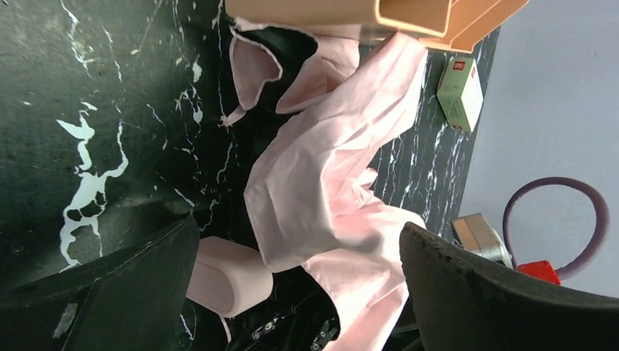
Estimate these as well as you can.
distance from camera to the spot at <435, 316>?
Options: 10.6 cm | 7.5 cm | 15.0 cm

10.6 cm

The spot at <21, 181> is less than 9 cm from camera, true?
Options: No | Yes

No

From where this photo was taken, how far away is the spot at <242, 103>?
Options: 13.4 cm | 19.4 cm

19.4 cm

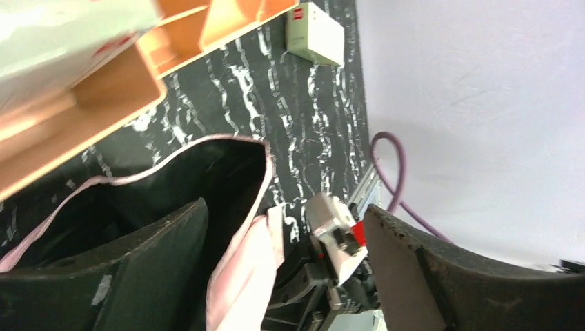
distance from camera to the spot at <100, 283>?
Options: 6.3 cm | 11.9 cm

6.3 cm

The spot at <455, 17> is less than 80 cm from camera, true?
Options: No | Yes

Yes

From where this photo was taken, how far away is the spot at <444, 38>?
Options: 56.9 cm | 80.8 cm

56.9 cm

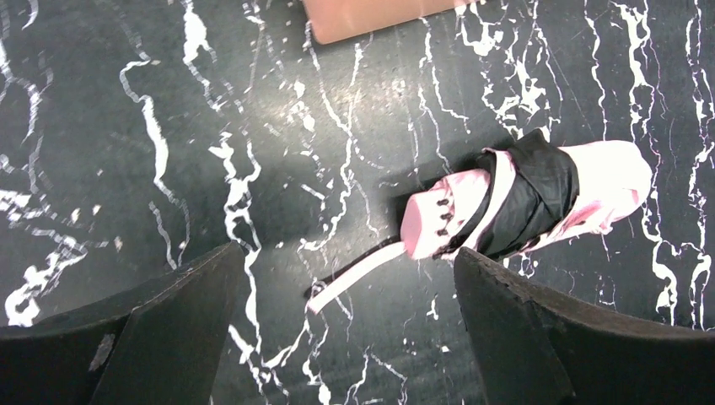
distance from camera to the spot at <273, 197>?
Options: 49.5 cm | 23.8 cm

23.8 cm

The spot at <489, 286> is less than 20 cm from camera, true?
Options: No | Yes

Yes

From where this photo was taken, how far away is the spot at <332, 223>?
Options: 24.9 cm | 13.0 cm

24.9 cm

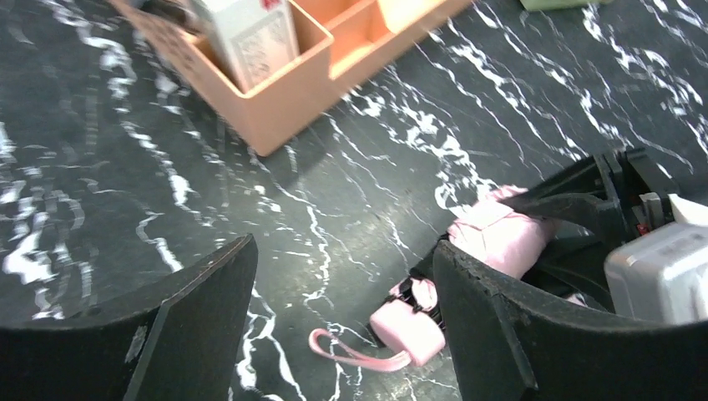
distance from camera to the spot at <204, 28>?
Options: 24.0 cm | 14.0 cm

24.0 cm

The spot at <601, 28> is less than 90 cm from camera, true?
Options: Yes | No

Yes

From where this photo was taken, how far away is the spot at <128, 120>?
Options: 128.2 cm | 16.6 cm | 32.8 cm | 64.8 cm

32.8 cm

